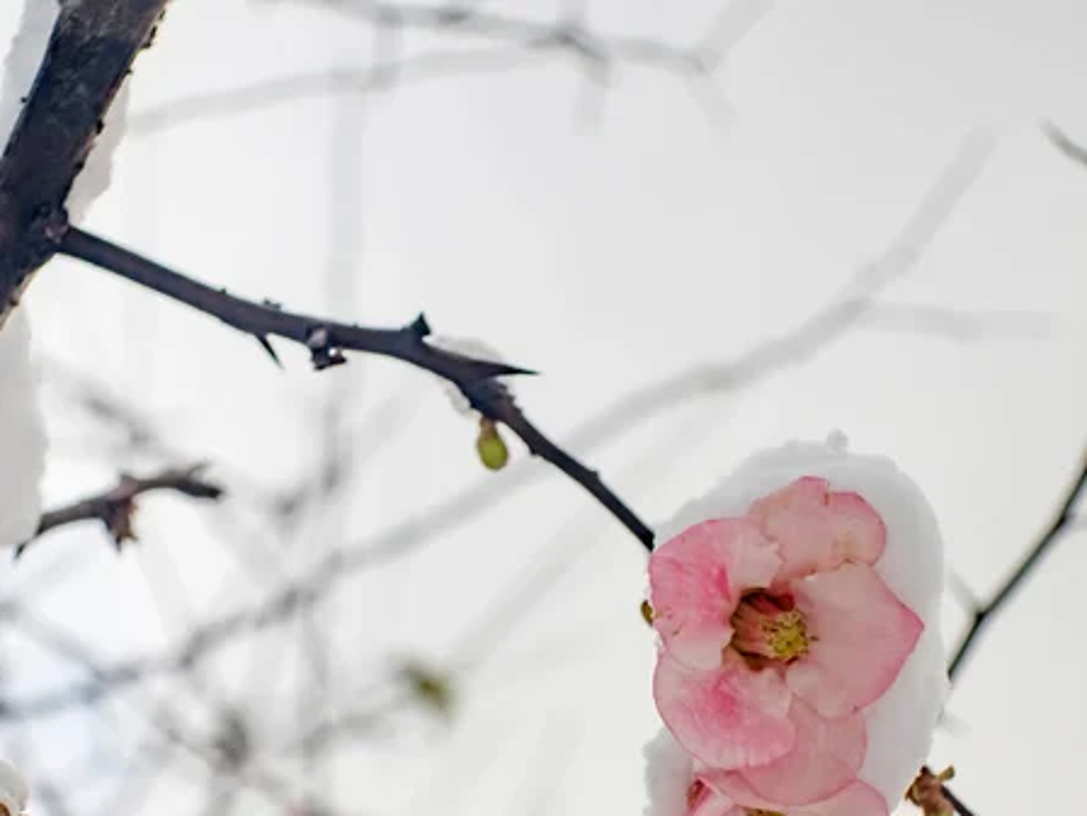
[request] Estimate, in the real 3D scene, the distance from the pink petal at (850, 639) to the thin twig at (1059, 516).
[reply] Approximately 6.7 centimetres.
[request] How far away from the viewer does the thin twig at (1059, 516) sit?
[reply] Approximately 23.0 centimetres.
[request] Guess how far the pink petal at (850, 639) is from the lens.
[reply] Approximately 18.2 centimetres.
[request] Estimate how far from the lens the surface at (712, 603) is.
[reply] Approximately 18.5 centimetres.
